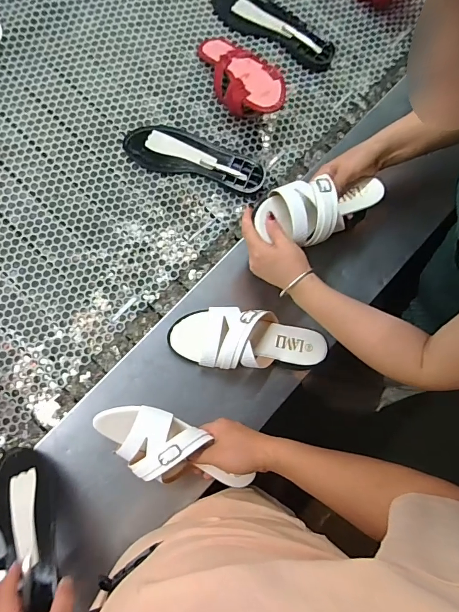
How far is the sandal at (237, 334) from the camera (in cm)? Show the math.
Endpoints: (167, 337), (325, 338)
Actual size ~ 24.9 cm
Size in the image = sqrt((325 - 167)**2 + (338 - 337)**2) = 158 px
Focal length ~ 380 px
Distance from the camera = focal length * actual size / size in the image = 380 * 24.9 / 158 = 59.9 cm
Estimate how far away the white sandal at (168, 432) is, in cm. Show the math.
Endpoints: (99, 413), (245, 487)
Actual size ~ 23.2 cm
Size in the image = sqrt((245 - 99)**2 + (487 - 413)**2) = 164 px
Distance from the camera = focal length * actual size / size in the image = 380 * 23.2 / 164 = 53.8 cm
